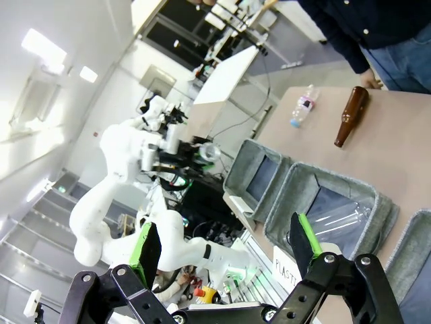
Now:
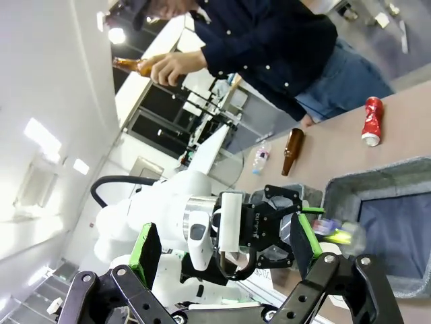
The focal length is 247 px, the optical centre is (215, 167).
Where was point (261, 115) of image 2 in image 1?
[290, 41]
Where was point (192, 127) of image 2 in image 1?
[212, 40]
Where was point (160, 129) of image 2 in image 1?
[177, 40]
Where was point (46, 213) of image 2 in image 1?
[46, 126]
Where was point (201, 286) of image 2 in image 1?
[208, 246]
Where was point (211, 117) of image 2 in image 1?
[237, 33]
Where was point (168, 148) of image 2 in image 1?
[183, 58]
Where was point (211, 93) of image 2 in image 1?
[238, 8]
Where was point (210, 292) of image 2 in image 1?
[217, 255]
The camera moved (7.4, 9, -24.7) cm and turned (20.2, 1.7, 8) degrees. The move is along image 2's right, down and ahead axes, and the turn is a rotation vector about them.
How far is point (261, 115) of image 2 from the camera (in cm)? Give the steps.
In image 1: (290, 41)
Lens distortion: too large to triangulate
Depth by eye ≈ 431.6 cm
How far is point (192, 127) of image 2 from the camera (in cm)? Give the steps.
In image 1: (212, 40)
Lens distortion: too large to triangulate
Depth by eye ≈ 567.0 cm
